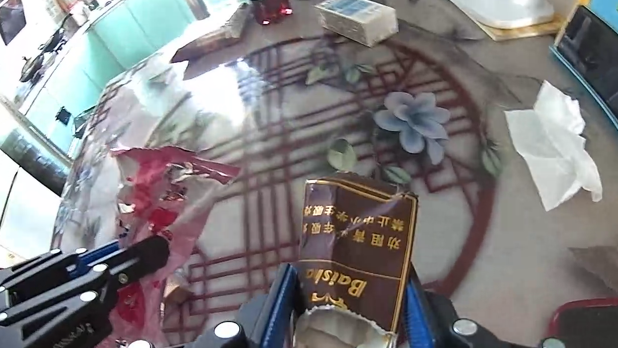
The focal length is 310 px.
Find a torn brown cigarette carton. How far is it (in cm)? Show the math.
Position in the image: (358, 223)
Edges: (301, 286), (403, 298)
Apparent size = sqrt((403 - 301)^2 + (298 - 286)^2) = 103 px
True size: about 3.7 cm
Depth = focal length * true size / apparent size = 310 * 3.7 / 103 = 11.1 cm
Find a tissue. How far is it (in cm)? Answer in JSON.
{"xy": [546, 133], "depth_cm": 22.4}
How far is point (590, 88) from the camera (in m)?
0.241
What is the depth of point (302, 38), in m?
0.405
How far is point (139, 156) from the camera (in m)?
0.140
